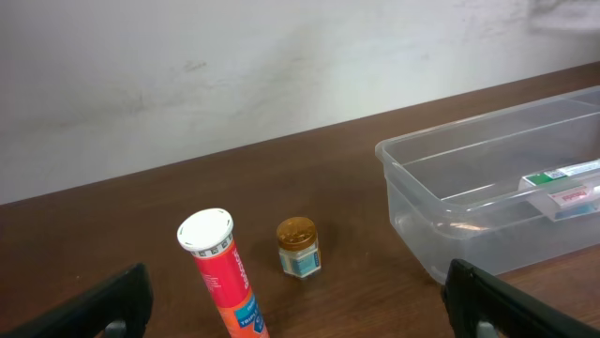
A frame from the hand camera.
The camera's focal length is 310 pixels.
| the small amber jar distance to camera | 294 millimetres |
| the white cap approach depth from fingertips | 74 millimetres |
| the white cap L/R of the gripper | Left |
